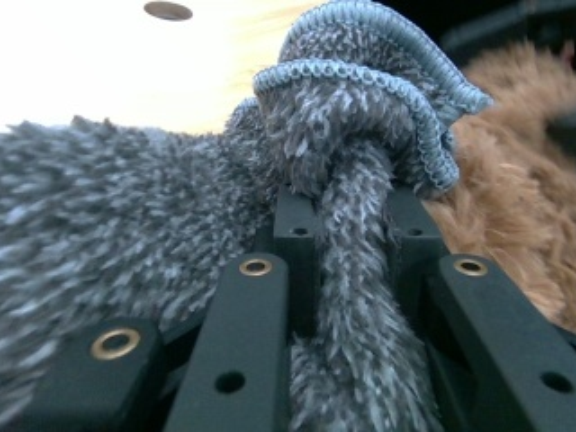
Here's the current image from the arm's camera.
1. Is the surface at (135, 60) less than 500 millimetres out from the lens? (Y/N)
Y
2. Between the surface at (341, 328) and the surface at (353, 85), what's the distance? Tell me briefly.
58 millimetres or so.
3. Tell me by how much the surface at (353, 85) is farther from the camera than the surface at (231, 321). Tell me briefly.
Around 33 millimetres deeper.
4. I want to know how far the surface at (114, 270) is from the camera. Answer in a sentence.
I'd estimate 92 millimetres.
